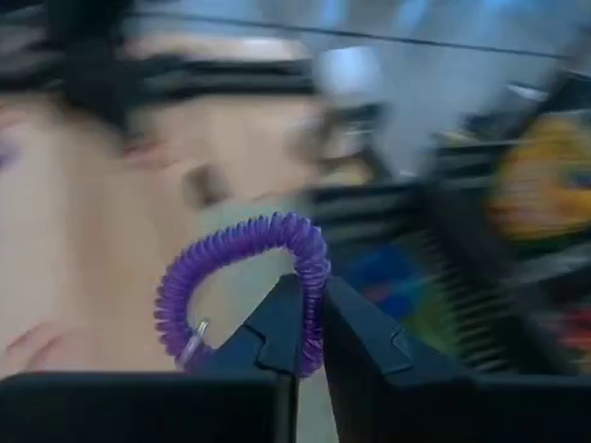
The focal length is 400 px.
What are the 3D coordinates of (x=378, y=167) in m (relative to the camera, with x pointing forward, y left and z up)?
(0.586, -0.120, 0.078)

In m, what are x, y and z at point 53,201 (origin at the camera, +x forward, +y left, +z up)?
(0.410, 0.257, 0.022)

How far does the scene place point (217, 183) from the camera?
500 mm

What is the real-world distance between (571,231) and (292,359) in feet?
1.075

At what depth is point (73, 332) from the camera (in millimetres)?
334

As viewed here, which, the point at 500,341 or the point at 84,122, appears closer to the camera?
the point at 500,341

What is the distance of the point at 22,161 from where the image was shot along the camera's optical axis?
0.429 m

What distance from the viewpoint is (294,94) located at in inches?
27.18

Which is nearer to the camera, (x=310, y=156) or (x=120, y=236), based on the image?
(x=120, y=236)

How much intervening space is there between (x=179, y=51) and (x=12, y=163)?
332mm

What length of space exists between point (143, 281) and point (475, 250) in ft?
0.972

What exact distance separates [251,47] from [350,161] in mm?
306

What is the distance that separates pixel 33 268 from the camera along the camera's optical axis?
0.358 meters

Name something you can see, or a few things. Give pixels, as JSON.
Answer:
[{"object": "purple coil band", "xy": [245, 286]}]

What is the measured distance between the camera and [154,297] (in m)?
0.380

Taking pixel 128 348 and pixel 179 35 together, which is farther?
pixel 179 35

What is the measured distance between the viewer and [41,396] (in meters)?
0.033

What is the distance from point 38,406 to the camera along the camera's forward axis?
3.3 cm
